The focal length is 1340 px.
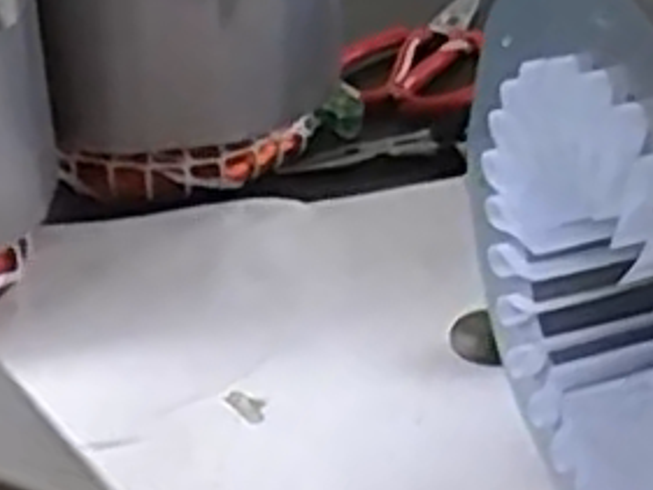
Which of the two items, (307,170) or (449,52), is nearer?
(307,170)

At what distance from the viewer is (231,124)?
21.21 inches

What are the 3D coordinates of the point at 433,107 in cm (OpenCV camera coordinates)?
(4.8, -6.2, 59.7)

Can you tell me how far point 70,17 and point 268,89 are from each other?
0.085 m

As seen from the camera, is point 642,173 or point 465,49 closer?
point 642,173

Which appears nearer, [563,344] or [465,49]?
[563,344]

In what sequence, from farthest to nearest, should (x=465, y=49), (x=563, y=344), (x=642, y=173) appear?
(x=465, y=49) → (x=563, y=344) → (x=642, y=173)

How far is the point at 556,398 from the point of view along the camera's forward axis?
1.105 feet

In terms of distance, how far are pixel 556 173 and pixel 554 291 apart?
0.123 ft

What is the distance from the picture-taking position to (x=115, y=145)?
0.531m

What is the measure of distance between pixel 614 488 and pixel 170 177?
0.278 metres

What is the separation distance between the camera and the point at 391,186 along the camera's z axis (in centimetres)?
54.4

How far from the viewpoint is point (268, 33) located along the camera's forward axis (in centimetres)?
53.2

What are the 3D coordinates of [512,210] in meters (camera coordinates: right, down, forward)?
(0.047, -0.009, 0.338)

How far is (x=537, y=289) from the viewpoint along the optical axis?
33.6 cm

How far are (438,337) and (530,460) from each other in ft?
0.246

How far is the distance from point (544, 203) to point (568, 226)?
1.1 centimetres

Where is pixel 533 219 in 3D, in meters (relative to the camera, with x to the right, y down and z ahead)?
(0.051, -0.006, 0.328)

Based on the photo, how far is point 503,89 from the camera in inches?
12.64

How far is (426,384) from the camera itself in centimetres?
41.6

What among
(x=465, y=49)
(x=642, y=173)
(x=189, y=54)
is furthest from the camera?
(x=465, y=49)

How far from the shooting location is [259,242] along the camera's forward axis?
0.513 meters

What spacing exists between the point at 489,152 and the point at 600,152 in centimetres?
6.4
